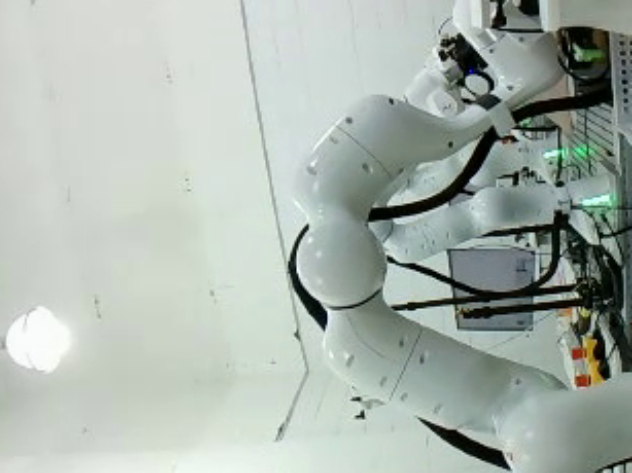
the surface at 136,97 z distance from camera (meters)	4.38
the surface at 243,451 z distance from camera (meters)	4.03
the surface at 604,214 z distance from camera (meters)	1.99
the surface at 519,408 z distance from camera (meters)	0.83
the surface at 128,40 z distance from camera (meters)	4.29
